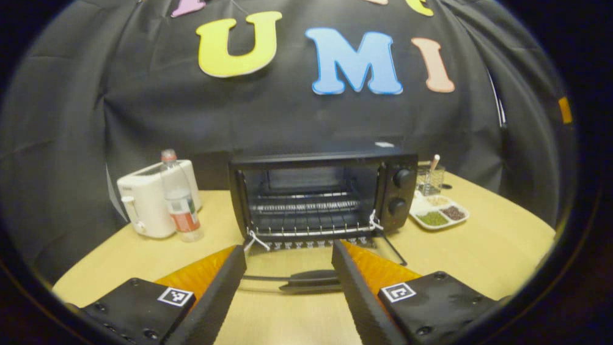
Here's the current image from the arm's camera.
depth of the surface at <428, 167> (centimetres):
54.7
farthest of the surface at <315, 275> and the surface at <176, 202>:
surface at <176, 202>
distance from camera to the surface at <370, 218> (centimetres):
37.9
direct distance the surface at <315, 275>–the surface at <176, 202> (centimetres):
31.6
